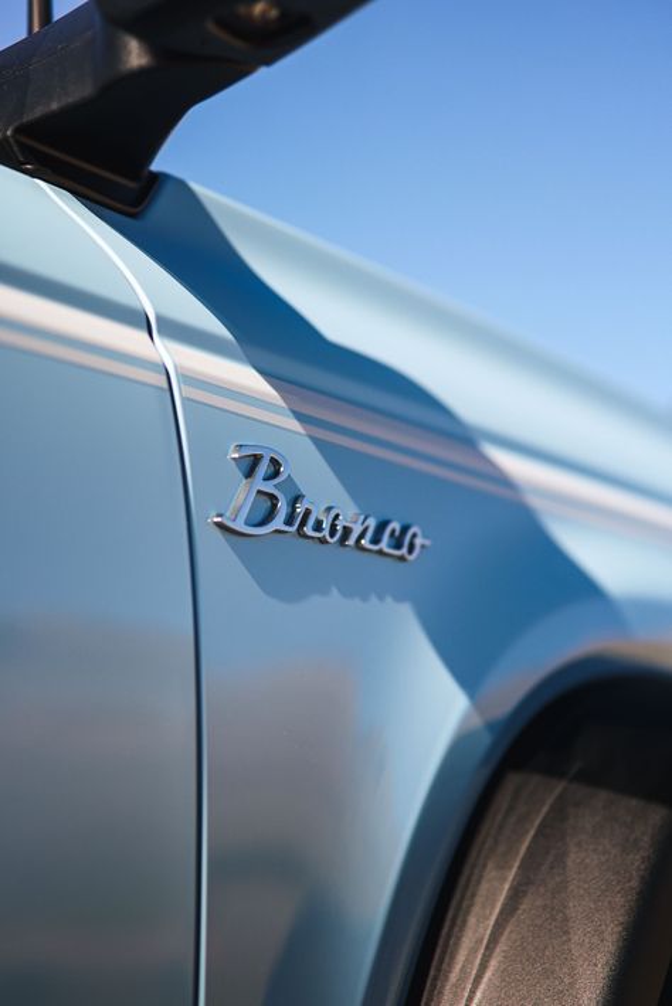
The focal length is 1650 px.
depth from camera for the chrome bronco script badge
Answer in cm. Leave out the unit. 106.6
